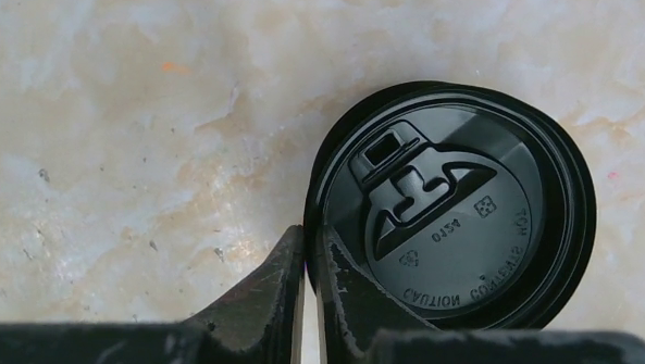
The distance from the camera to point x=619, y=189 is 21.9 cm.
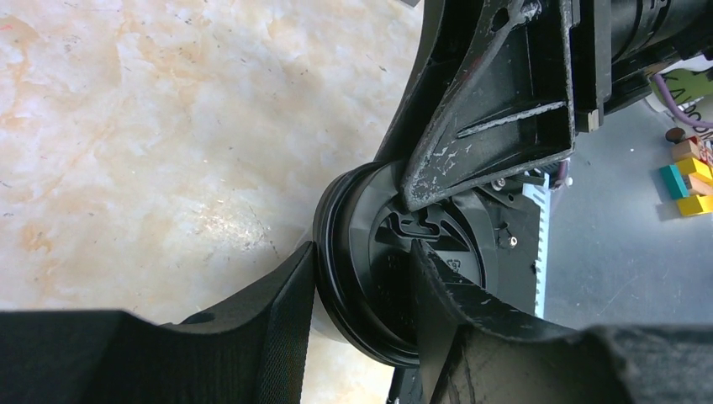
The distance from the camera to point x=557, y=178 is 39.5 cm.
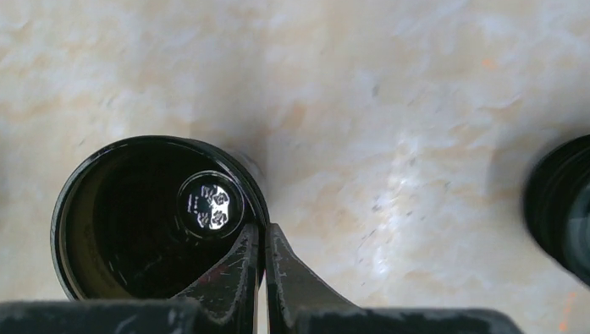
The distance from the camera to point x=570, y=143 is 23.7 cm.
